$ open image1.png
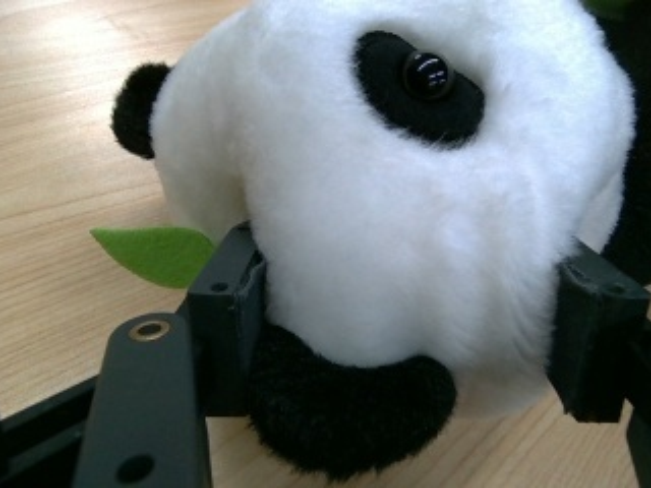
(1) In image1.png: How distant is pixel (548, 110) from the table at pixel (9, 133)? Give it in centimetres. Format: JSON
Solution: {"estimate_cm": 19.7}
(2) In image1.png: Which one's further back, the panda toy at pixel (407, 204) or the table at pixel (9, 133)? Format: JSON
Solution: {"estimate": "table"}
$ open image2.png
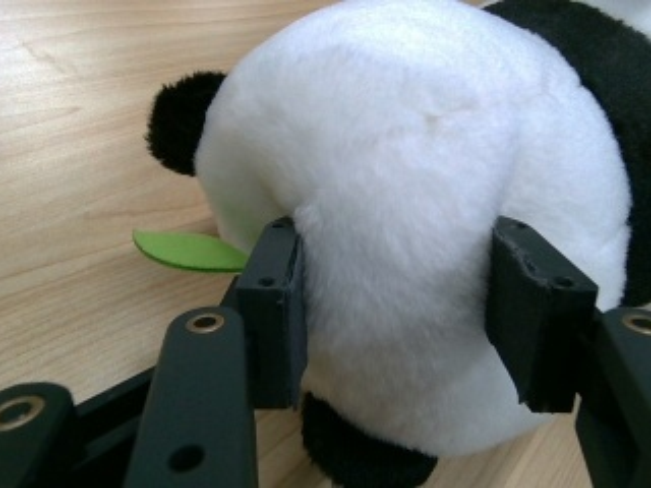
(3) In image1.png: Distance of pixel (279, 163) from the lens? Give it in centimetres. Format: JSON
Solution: {"estimate_cm": 7.4}
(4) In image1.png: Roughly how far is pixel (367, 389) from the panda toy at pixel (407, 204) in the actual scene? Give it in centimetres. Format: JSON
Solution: {"estimate_cm": 3.1}
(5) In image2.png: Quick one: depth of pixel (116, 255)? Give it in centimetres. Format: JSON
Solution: {"estimate_cm": 16.3}
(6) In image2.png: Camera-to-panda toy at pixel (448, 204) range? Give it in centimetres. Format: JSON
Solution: {"estimate_cm": 8.6}
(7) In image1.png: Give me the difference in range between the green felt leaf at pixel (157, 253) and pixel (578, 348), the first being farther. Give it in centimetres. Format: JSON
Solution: {"estimate_cm": 5.0}
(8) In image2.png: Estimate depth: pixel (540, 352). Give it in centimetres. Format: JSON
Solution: {"estimate_cm": 6.5}
